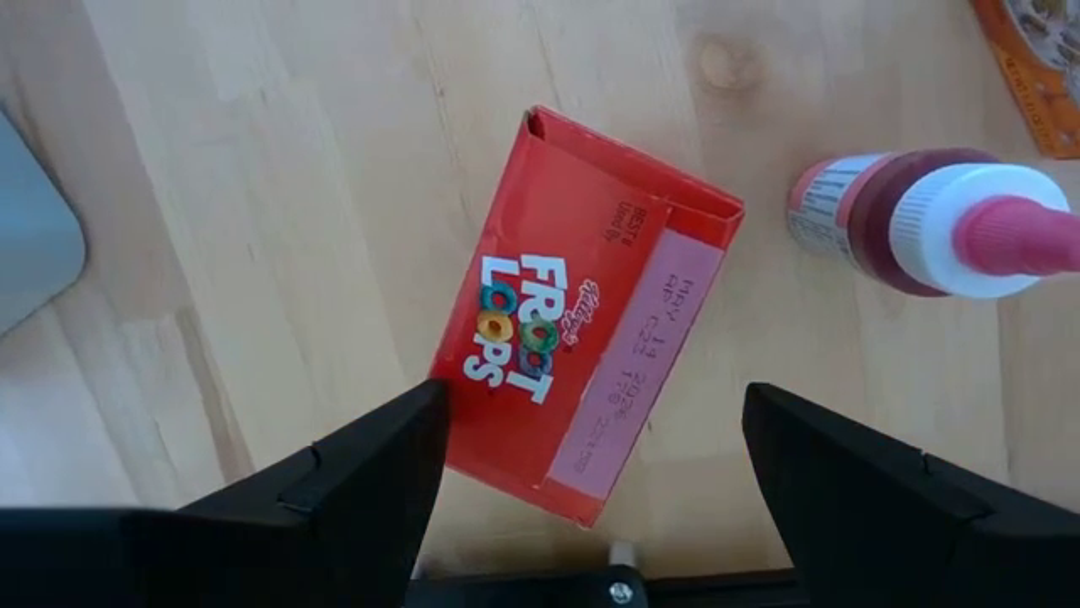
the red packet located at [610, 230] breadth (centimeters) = 4.1
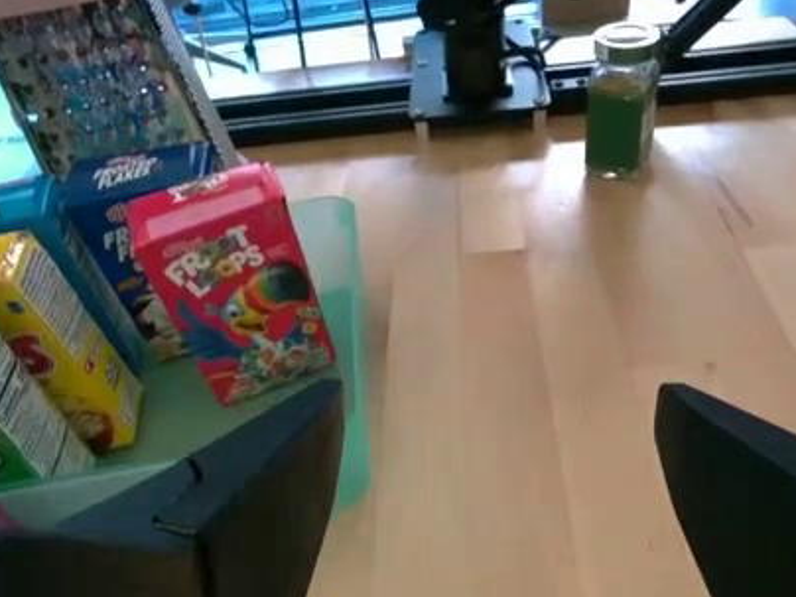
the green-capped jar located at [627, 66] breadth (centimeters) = 4.9
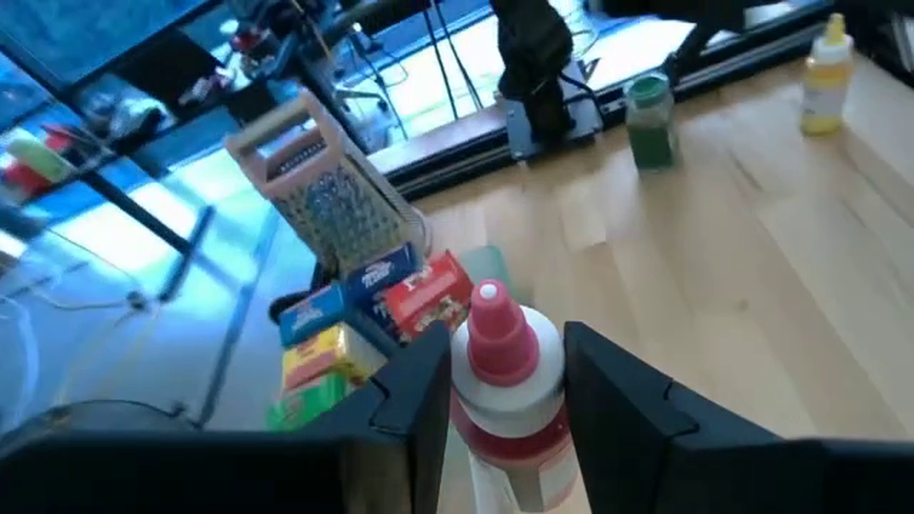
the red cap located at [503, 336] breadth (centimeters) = 1.4
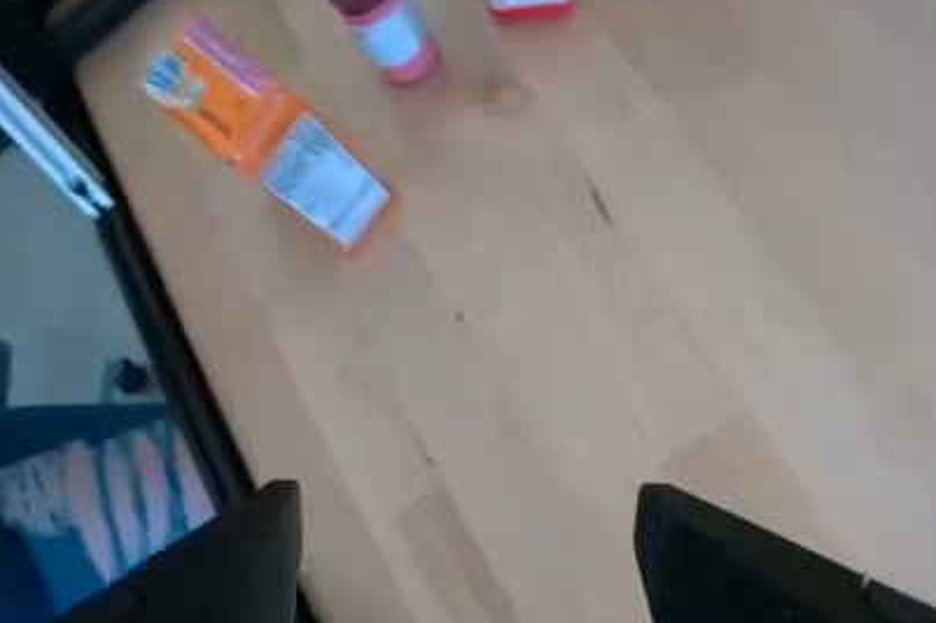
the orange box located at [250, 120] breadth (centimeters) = 3.8
